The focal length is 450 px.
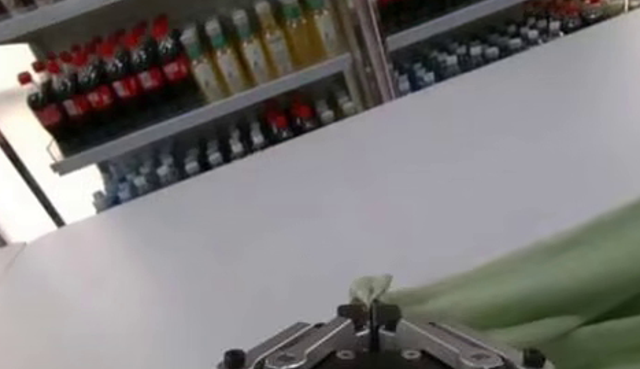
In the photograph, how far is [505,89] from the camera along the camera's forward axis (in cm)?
55.9

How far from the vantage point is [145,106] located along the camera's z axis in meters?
1.281

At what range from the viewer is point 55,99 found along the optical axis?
48.12 inches

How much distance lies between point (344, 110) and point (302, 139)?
769mm

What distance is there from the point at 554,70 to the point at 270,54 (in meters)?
0.866

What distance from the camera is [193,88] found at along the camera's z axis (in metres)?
1.296

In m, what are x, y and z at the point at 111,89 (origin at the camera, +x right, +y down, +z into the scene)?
(-0.555, -0.251, 1.240)

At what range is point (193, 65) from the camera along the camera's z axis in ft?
4.099

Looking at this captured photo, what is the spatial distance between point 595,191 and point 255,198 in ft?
1.120

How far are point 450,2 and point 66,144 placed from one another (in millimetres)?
1165

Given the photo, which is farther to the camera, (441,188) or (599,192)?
(441,188)

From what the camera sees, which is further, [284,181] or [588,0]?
[588,0]

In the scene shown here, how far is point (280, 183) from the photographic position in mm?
538

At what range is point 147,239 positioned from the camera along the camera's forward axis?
52.3cm

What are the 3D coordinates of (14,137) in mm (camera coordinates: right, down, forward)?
(-1141, -173, 1741)

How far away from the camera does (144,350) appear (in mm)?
360

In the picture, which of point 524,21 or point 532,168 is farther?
point 524,21

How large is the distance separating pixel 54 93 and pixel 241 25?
1.712 ft

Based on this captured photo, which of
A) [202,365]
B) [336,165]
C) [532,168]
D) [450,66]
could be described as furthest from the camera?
[450,66]

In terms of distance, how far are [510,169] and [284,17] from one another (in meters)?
1.019

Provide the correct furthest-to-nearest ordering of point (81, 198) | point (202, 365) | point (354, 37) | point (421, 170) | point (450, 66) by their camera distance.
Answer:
point (81, 198), point (450, 66), point (354, 37), point (421, 170), point (202, 365)

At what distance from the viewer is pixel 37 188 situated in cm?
121.7

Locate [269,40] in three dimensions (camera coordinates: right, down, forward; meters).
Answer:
(-0.137, -0.391, 1.256)
